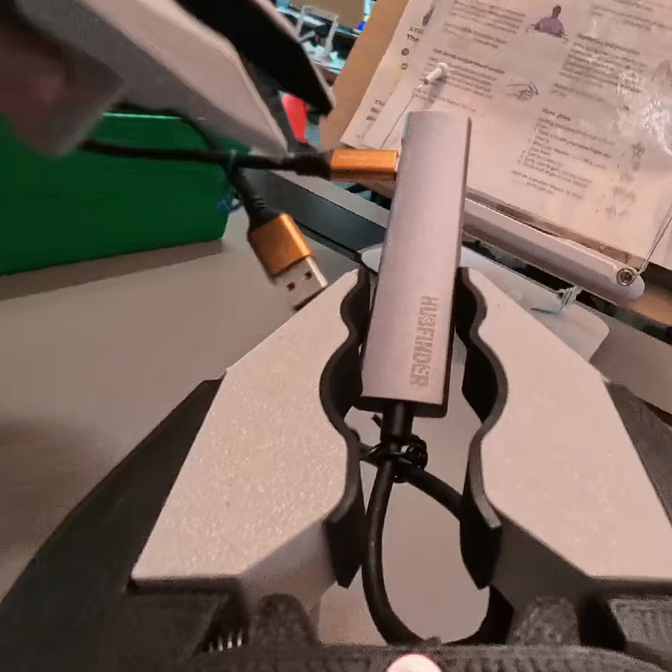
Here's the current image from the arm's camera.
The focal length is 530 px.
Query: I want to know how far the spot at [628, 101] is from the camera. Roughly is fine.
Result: 0.34m
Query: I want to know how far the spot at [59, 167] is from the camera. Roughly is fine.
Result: 0.32m
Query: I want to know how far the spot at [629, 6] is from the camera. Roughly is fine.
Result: 0.34m
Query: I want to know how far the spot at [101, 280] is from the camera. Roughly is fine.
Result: 0.37m
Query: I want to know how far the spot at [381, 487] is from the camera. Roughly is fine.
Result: 0.11m
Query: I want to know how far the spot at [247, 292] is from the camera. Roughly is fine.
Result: 0.40m
